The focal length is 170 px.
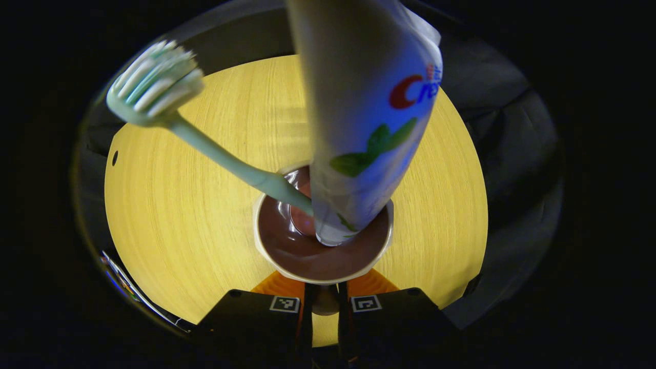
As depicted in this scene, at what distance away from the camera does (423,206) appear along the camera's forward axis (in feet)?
0.71

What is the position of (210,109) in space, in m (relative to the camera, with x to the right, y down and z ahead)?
(-0.194, -0.149, 0.193)

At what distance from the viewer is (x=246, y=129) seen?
7.85 inches

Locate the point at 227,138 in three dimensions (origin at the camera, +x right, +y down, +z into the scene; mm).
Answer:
(-143, -82, 196)

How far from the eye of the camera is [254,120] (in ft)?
0.66

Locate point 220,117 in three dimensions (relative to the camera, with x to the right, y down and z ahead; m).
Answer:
(-0.167, -0.127, 0.195)

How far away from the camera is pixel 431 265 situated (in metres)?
0.21

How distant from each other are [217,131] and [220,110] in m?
0.05

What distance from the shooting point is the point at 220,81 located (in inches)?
7.32

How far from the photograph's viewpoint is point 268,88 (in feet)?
0.66

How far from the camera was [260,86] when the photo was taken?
0.650ft

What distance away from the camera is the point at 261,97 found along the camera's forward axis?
0.656 ft

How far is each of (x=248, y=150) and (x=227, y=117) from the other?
0.264ft

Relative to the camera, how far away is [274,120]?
20.3 cm
